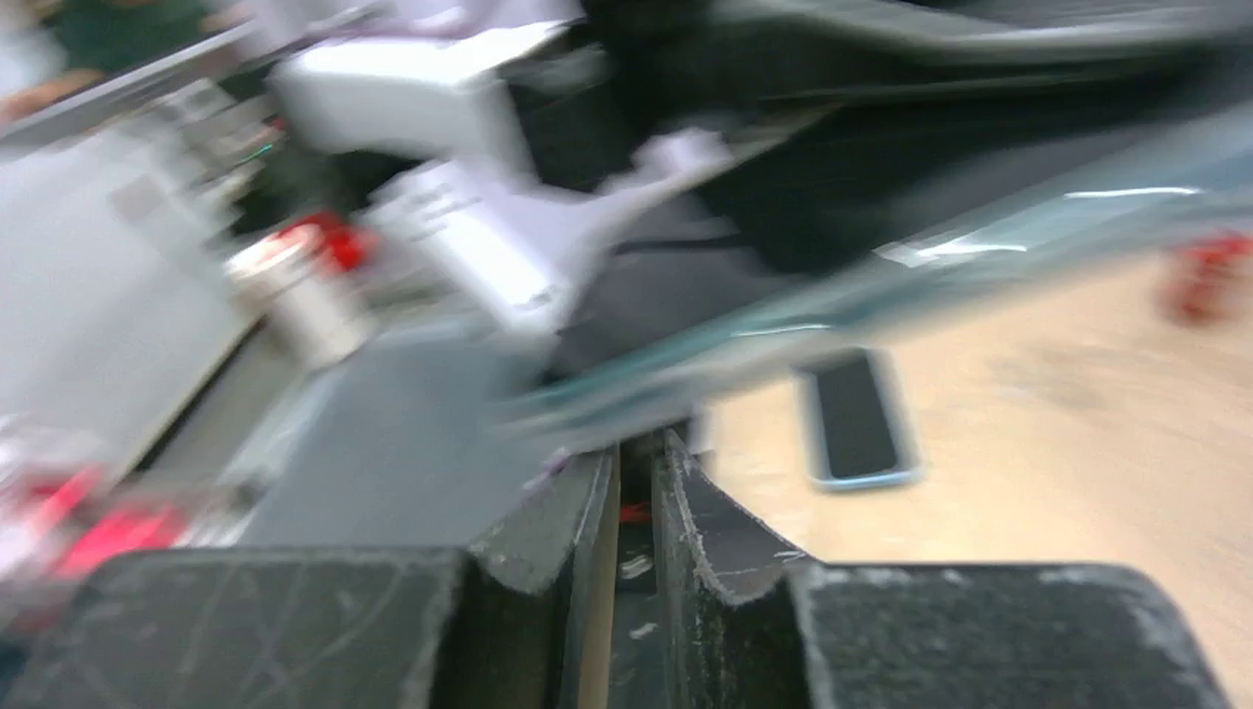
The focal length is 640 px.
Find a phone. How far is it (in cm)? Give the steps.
Location: (859, 443)
Endpoints: (807, 437), (901, 409)
Apparent size = sqrt((901 - 807)**2 + (437 - 409)**2) = 98 px
True size ~ 8.2 cm
Distance = focal length * true size / apparent size = 640 * 8.2 / 98 = 53.6 cm
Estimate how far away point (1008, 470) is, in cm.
47.5
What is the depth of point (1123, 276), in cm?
57.3
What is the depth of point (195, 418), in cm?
259.2
